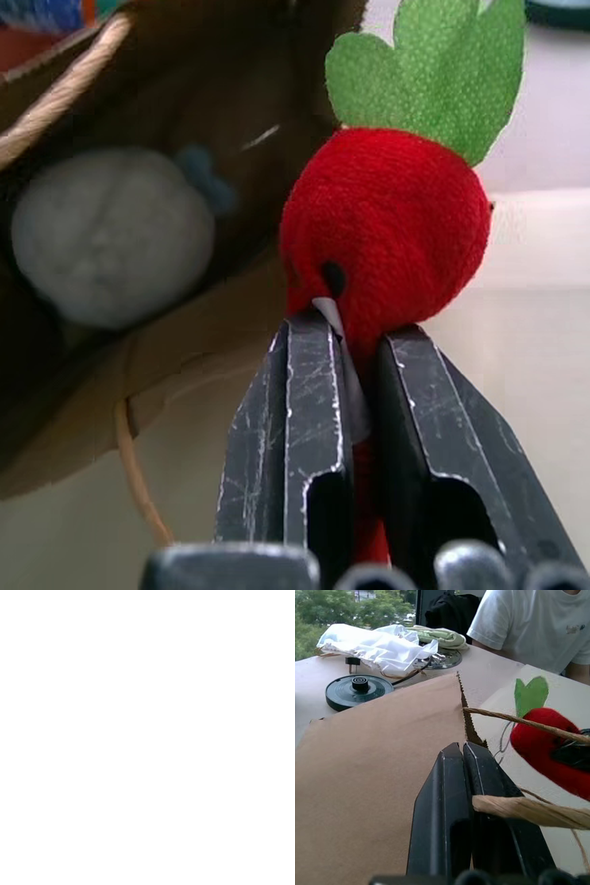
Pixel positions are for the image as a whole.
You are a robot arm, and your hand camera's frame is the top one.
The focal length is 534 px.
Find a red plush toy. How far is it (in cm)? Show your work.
Position in the image: (385, 232)
Edges: (281, 229), (465, 281)
Span in the image = sqrt((465 - 281)^2 + (281 - 229)^2) = 191 px
Physical span ≈ 3.3 cm
Depth = focal length * physical span / span in the image = 534 * 3.3 / 191 = 9.2 cm
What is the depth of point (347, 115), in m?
0.104
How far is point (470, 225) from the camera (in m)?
0.090
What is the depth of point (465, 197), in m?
0.090
